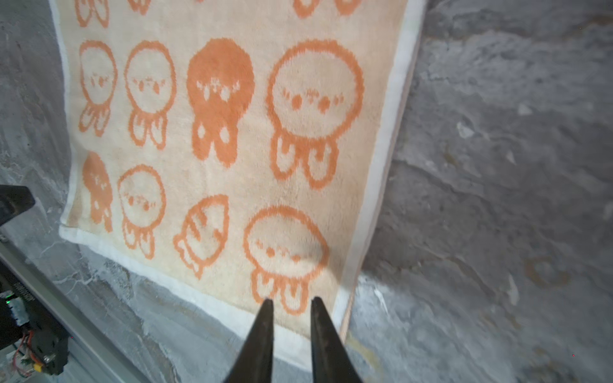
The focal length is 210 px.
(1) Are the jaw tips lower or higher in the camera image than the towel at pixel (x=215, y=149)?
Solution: lower
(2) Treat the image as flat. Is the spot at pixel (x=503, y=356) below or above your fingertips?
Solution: below
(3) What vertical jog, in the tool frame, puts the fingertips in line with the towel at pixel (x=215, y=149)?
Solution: up 4.9 cm
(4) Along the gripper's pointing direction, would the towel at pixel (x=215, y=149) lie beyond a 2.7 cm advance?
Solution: yes
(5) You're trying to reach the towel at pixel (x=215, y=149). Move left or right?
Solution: left
